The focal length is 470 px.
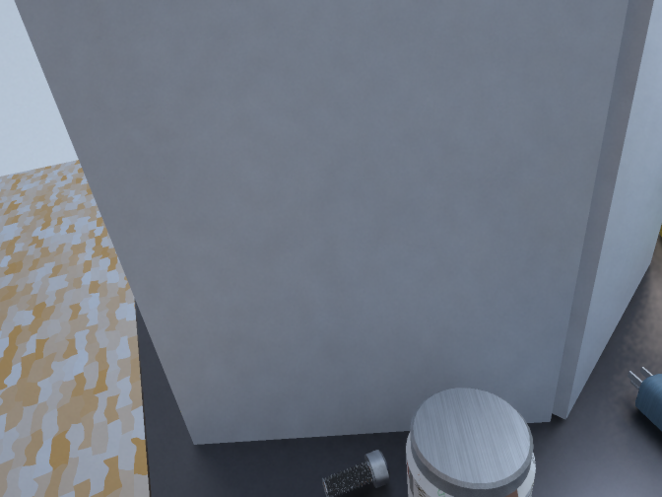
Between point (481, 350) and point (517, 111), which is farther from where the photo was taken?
point (481, 350)

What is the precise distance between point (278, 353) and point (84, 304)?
2.30 meters

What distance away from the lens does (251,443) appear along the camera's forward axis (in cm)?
40.8

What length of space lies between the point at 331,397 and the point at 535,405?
0.547 feet

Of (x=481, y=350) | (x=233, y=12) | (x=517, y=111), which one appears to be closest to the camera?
(x=233, y=12)

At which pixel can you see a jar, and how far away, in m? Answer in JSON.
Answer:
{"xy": [469, 447], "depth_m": 0.263}

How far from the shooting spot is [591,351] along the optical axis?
392 millimetres

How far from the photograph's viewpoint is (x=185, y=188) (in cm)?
29.0

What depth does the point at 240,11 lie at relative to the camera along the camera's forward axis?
23.9 centimetres

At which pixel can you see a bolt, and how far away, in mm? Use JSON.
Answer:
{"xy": [359, 475], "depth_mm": 351}

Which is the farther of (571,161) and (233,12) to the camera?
(571,161)

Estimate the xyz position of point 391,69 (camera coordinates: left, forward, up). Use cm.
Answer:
(-3.3, 25.1, 9.6)

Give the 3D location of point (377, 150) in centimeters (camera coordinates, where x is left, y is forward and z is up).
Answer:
(-2.8, 27.4, 5.7)

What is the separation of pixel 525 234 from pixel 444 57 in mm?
124

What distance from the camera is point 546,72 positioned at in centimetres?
25.0

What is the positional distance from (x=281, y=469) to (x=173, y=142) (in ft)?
0.88

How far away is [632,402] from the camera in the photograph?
397mm

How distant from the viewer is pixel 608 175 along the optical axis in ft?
0.92

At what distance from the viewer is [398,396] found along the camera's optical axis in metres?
0.38
